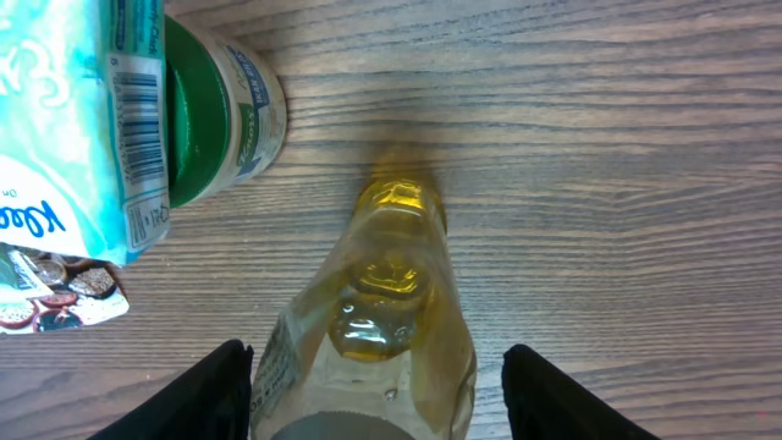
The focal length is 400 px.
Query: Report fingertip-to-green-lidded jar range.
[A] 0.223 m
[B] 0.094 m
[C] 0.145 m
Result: B
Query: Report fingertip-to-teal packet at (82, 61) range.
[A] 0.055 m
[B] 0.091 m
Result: B
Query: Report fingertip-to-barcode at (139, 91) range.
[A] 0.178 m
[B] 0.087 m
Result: B
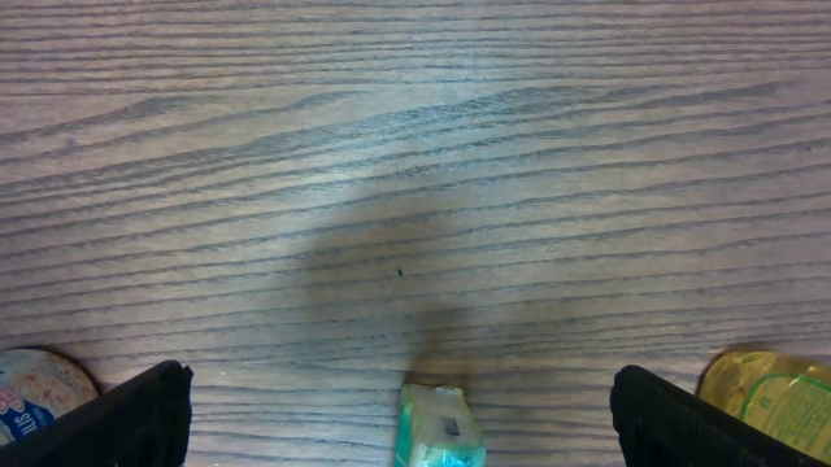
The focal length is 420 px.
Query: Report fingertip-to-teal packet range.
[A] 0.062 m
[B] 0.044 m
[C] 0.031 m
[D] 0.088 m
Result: A
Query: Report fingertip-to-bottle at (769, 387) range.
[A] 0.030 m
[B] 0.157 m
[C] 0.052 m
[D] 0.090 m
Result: B
